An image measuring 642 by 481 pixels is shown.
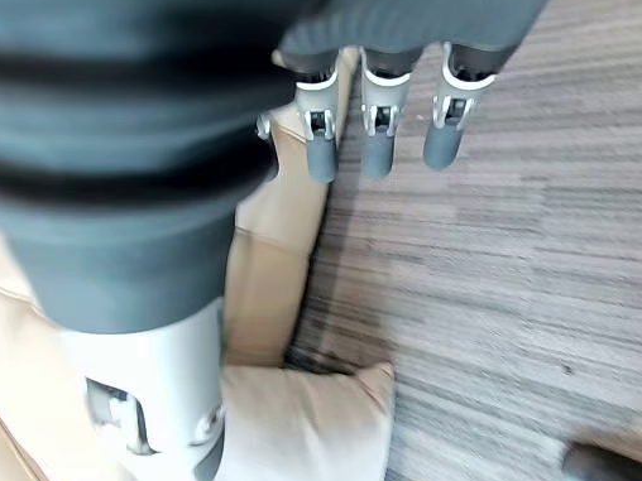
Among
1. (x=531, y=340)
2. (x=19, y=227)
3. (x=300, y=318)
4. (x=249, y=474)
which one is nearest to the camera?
(x=19, y=227)

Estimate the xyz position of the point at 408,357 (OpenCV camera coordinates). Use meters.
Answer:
(0.150, 0.201, 0.685)

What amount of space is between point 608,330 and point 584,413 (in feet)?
0.381

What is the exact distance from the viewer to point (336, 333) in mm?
763

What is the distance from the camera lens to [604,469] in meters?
0.520

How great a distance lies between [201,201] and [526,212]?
2.214 ft

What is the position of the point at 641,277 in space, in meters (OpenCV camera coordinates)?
(0.417, 0.049, 0.544)

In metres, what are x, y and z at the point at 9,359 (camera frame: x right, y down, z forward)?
(-0.488, 0.186, 0.596)

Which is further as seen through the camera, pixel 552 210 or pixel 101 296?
pixel 552 210

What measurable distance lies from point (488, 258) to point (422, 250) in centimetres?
10.7

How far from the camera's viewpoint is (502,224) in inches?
25.78

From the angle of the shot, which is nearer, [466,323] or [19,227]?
[19,227]

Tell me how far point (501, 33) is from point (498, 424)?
646 mm

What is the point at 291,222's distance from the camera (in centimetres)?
71.3

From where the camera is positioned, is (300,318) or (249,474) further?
(300,318)

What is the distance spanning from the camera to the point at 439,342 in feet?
2.188

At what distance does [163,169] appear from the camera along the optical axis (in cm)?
4.7

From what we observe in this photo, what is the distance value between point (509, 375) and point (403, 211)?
1.052ft

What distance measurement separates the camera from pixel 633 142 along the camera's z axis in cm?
58.3

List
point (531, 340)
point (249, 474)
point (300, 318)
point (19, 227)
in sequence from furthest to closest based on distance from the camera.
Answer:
point (300, 318), point (531, 340), point (249, 474), point (19, 227)

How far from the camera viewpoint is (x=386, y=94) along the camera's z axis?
149 mm

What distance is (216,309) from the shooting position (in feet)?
0.227

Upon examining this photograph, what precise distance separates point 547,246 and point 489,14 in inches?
24.50
